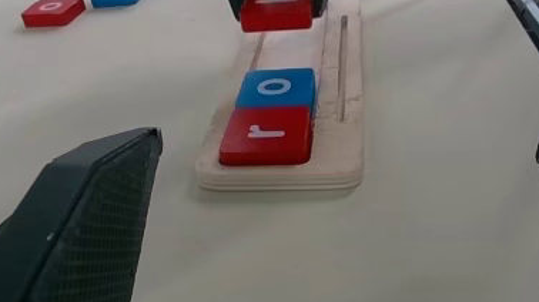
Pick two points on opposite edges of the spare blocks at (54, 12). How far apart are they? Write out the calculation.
Actual size ≈ 3.8 cm
Edges: (22, 12), (83, 12)
Apparent size = 83 − 22 = 61 px
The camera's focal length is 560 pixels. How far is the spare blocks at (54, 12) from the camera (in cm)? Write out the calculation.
Distance = focal length × actual size / apparent size = 560 × 3.8 / 61 = 34.9 cm
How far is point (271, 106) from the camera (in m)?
0.224
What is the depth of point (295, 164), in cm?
20.1
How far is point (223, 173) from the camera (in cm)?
20.3
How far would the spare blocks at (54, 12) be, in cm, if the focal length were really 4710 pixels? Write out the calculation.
Distance = focal length × actual size / apparent size = 4710 × 3.8 / 61 = 293.4 cm
